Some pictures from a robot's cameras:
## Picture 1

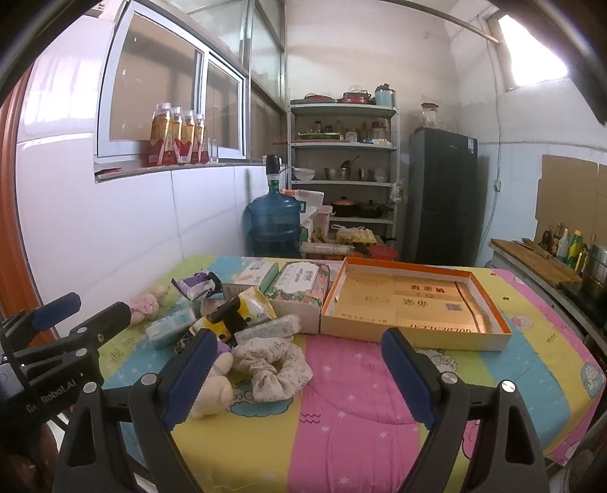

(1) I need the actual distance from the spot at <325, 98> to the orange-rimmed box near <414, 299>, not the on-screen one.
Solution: 2.07 meters
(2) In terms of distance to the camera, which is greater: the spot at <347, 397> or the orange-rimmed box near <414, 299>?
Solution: the orange-rimmed box near <414, 299>
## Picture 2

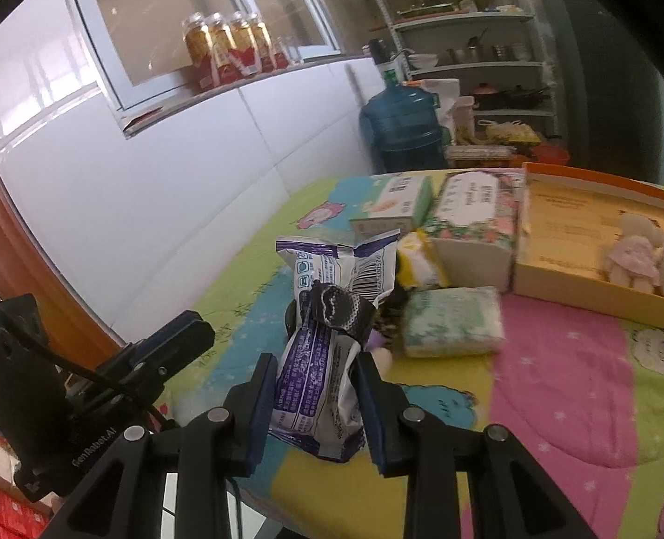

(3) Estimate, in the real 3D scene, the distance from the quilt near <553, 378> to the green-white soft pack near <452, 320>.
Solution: 0.09 meters
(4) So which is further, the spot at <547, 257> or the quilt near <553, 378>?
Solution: the spot at <547, 257>
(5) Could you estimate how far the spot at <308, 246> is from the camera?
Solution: 0.15 meters
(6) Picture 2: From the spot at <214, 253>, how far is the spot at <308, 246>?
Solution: 0.35 meters
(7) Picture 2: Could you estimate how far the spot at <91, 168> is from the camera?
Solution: 0.25 meters
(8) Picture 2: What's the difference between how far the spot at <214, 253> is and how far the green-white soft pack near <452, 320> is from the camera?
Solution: 0.25 meters
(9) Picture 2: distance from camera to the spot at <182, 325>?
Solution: 0.15 meters
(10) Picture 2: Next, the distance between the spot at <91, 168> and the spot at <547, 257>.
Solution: 0.54 meters
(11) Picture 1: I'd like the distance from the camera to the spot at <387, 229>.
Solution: 2.16 meters
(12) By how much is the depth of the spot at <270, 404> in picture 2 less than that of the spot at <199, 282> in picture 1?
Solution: 0.24 meters
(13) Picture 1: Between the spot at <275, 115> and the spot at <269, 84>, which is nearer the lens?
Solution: the spot at <269, 84>
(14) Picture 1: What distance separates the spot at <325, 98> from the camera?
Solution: 1.72 meters
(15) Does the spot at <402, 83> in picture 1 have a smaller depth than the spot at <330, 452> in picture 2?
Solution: nope
